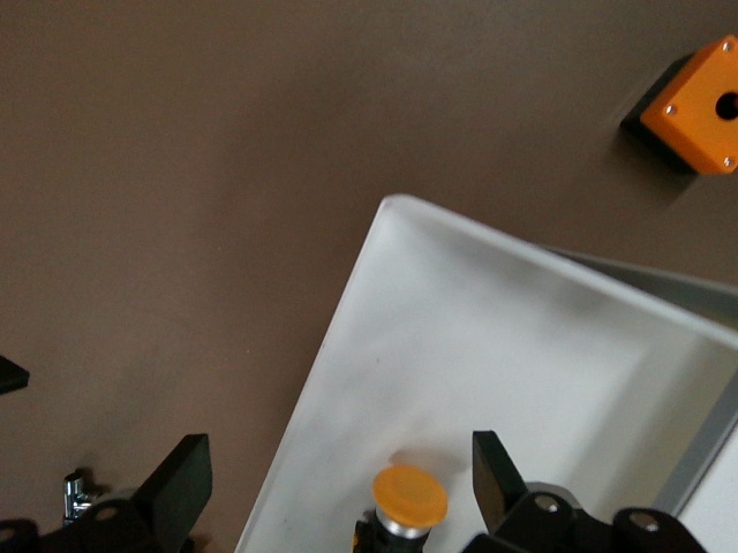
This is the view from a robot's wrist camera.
the yellow button at pixel column 409, row 499 camera range ... 22 centimetres
the surface at column 565, row 280 depth estimate ... 21 centimetres
depth at the surface at column 83, row 384 ... 48 centimetres
farther from camera (the surface at column 449, row 120 vs the surface at column 597, row 371) ... The surface at column 449, row 120
the surface at column 150, row 498 vs the surface at column 496, row 37 nearer ... The surface at column 150, row 498
the surface at column 215, row 213 depth from viewpoint ... 44 centimetres
